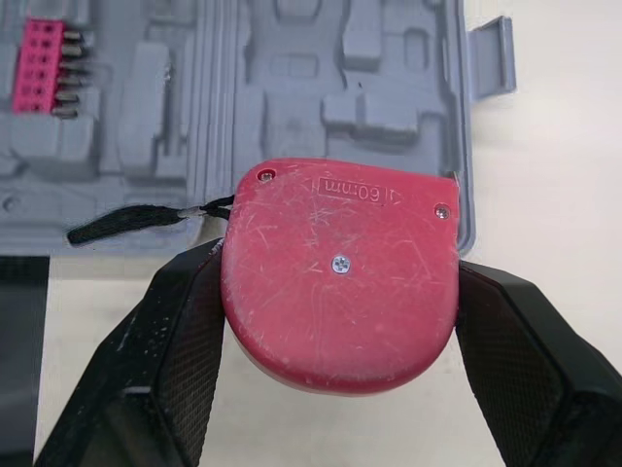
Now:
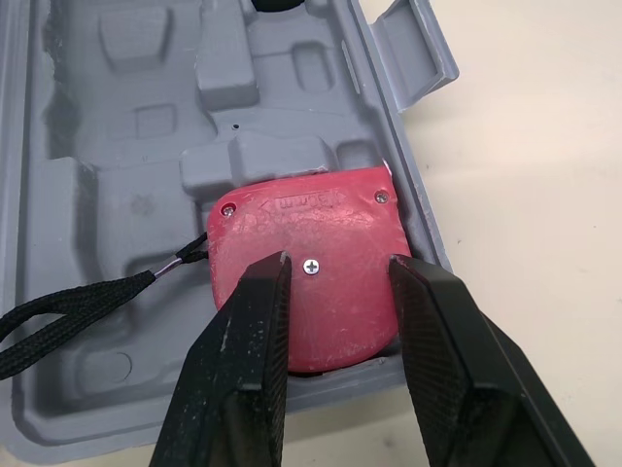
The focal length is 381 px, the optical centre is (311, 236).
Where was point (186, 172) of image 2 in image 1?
[326, 111]
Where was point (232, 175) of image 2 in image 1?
[356, 121]
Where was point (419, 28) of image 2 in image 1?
[500, 48]
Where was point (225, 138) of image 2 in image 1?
[354, 92]
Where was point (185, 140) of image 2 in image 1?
[323, 86]
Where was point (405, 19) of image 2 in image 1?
[493, 37]
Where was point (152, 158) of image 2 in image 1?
[300, 93]
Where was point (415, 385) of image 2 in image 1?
on the gripper
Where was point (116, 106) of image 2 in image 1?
[278, 49]
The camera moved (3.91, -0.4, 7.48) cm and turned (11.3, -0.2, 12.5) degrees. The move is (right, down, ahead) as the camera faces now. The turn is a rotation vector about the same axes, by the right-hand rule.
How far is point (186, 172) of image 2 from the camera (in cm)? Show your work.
Same point in image 1: (326, 111)
Lens distortion: small
With the camera's turn undone = (326, 111) rotated by (-11.3, 0.2, -12.5) degrees = (308, 189)
Disparity in x = 308 - 186 = 122 px
Pixels from centre = 308 - 311 = -3 px
Depth = (focal length * move right - pixels from centre * move ahead) / disparity = (381 * 3.91 - (-3) * 7.48) / 122 = (1489.71 - (-22.44)) / 122 = 1512.15 / 122 = 12.4 cm
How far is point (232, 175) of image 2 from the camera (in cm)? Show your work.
Same point in image 1: (356, 121)
Lens distortion: small
With the camera's turn undone = (356, 121) rotated by (-11.3, 0.2, -12.5) degrees = (339, 192)
Disparity in x = 339 - 232 = 107 px
Pixels from centre = 339 - 311 = 28 px
Depth = (focal length * move right - pixels from centre * move ahead) / disparity = (381 * 3.91 - 28 * 7.48) / 107 = (1489.71 - 209.44) / 107 = 1280.27 / 107 = 12.0 cm
